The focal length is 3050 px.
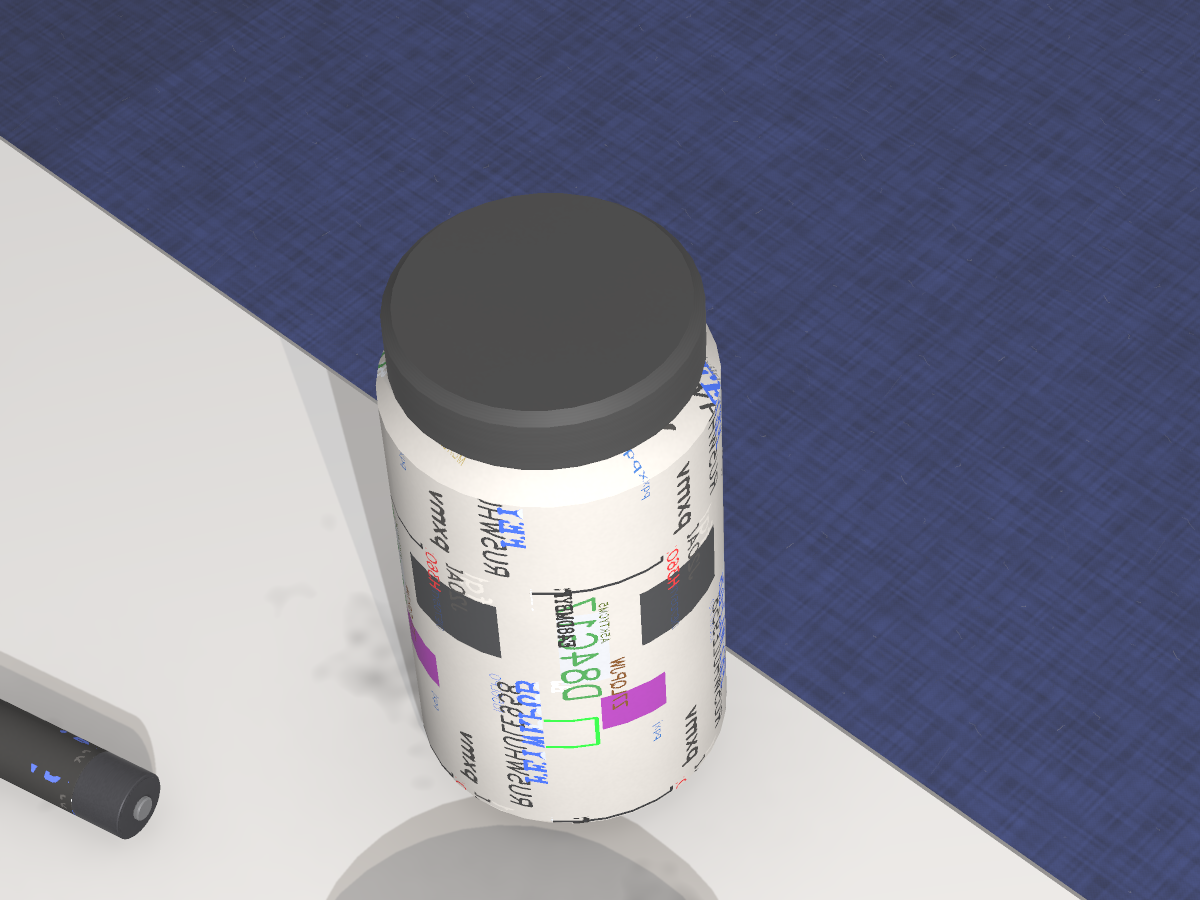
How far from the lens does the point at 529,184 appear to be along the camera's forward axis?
2.004 m

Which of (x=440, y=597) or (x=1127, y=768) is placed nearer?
(x=440, y=597)

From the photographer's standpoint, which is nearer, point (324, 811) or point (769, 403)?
point (324, 811)

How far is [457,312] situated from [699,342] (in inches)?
1.68

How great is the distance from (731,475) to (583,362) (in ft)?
4.292

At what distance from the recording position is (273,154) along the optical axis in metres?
2.033

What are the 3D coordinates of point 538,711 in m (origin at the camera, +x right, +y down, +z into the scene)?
(-0.012, 0.049, 0.574)

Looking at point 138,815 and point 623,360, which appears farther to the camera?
point 138,815

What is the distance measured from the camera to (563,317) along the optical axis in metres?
0.531

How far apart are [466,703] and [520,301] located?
3.51 inches

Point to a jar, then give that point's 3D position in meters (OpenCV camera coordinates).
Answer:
[558, 503], at (-0.007, 0.009, 0.529)

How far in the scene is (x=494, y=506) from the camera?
20.90 inches

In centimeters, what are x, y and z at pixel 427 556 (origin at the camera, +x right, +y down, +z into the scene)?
(-3.1, 1.9, 55.5)

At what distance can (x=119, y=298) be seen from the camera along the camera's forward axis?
2.334ft

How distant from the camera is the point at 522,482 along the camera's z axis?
0.529 metres

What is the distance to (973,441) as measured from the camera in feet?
6.034

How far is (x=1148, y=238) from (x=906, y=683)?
392 millimetres

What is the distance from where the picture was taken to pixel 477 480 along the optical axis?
0.531 meters
